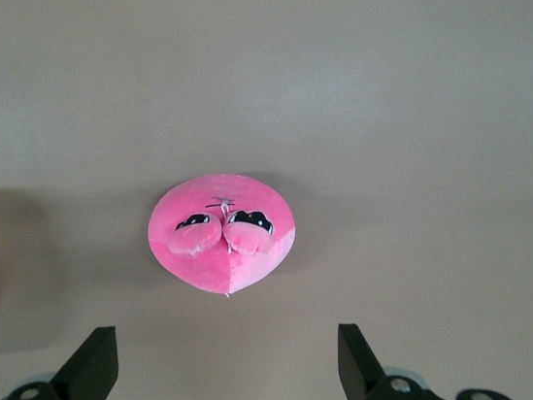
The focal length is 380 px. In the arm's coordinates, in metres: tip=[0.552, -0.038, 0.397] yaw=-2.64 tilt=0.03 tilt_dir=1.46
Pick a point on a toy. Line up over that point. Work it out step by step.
Toy: pixel (221, 228)
Going straight down, the gripper lands at: (244, 219)
Offset right in the picture: about -0.024 m
Offset up in the picture: about -0.010 m
Picture right, in the arm's axes = (cos(yaw), sin(yaw)) = (cos(-2.64), sin(-2.64)) = (-0.877, -0.481)
Picture up, in the arm's axes = (-sin(yaw), cos(yaw)) = (0.481, -0.877)
Move = offset right * picture right + offset up * picture up = -0.024 * (-0.877, -0.481) + (-0.010) * (0.481, -0.877) = (0.016, 0.020) m
New position = tip + move = (0.552, -0.038) + (0.016, 0.020) = (0.568, -0.018) m
Length of the move = sqrt(0.016^2 + 0.020^2) = 0.026 m
Lined up before the move (within 0.02 m)? 0.026 >= 0.02, so no
